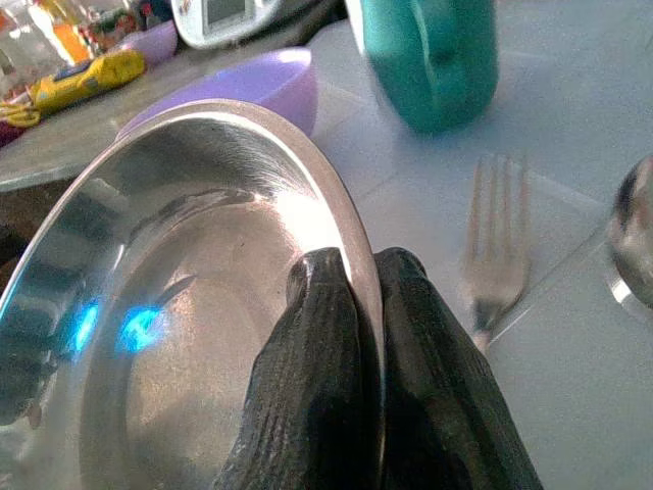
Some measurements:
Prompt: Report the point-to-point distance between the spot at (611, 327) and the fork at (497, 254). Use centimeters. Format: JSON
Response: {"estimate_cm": 4.4}

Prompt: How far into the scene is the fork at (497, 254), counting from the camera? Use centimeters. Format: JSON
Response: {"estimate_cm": 15.8}

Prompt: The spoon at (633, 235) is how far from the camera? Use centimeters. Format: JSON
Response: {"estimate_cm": 13.3}

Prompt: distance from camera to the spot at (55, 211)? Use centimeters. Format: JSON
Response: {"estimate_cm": 15.7}

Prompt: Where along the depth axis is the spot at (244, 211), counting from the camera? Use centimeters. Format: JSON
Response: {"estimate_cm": 14.1}

